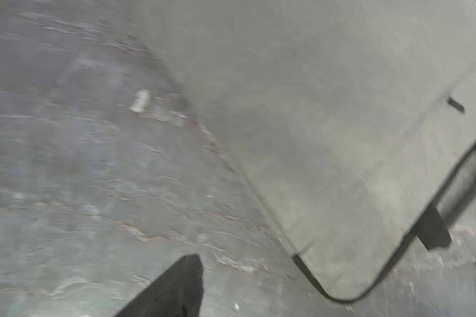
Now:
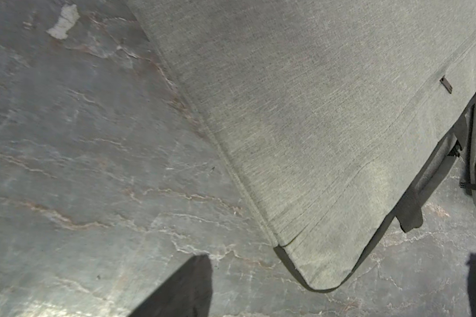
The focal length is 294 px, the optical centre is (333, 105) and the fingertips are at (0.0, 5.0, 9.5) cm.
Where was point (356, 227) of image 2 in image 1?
[371, 242]
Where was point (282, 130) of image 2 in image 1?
[287, 156]
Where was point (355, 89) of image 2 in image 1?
[351, 118]
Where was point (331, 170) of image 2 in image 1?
[335, 188]
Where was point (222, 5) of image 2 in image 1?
[234, 71]
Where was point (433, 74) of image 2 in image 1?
[437, 97]
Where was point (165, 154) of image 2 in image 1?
[206, 185]
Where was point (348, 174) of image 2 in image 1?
[354, 192]
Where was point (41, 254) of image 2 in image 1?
[127, 258]
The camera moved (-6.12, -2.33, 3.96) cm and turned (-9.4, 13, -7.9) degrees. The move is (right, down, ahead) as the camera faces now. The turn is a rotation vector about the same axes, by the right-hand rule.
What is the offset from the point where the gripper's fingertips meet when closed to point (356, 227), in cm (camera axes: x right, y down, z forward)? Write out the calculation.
Same point in image 1: (371, 242)
Lens distortion: small
Corrected for the turn = (371, 242) rotated by (9.4, -13, 7.9) degrees = (289, 186)
Shift in x = 289 - 356 = -67 px
Pixels from centre = 289 - 333 = -44 px
Depth = (focal length · move right - pixels from centre · move ahead) / shift = (294 · (-6.12) - (-44) · 3.96) / (-67) = (-1799.28 - (-174.24)) / (-67) = -1625.04 / (-67) = 24.3 cm
Right of the camera ≈ 1.9 cm
Down from the camera ≈ 9.5 cm
From the fingertips = (right, down, depth) - fingertips = (1.9, 9.5, 24.3) - (0.0, 5.0, 9.5) = (1.9, 4.5, 14.8) cm
Between the fingers? no
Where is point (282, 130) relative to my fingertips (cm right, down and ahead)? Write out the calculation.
Same point in image 1: (287, 156)
Lens distortion: small
Corrected for the turn = (287, 156) rotated by (9.4, -13, 7.9) degrees = (212, 97)
Shift in x = 212 - 282 = -70 px
Pixels from centre = 212 - 333 = -121 px
Depth = (focal length · move right - pixels from centre · move ahead) / shift = (294 · (-6.12) - (-121) · 3.96) / (-70) = (-1799.28 - (-479.16)) / (-70) = -1320.12 / (-70) = 18.9 cm
Right of the camera = (x - centre x) · depth / focal length = (282 - 333) · 18.9 / 294 = -3.3 cm
Down from the camera = (y - centre y) · depth / focal length = (130 - 105) · 18.9 / 294 = 1.6 cm
From the fingertips = (right, down, depth) - fingertips = (-3.3, 1.6, 18.9) - (0.0, 5.0, 9.5) = (-3.3, -3.4, 9.4) cm
Between the fingers? no
